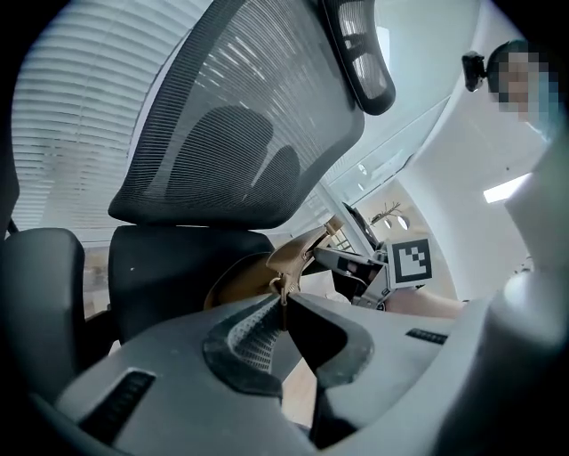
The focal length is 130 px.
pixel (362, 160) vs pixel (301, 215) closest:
pixel (362, 160)
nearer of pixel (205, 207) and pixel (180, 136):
pixel (180, 136)
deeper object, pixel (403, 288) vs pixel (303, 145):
pixel (303, 145)
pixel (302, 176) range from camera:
37.6 cm
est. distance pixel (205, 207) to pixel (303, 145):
27.0 cm
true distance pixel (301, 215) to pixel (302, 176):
128.3 cm
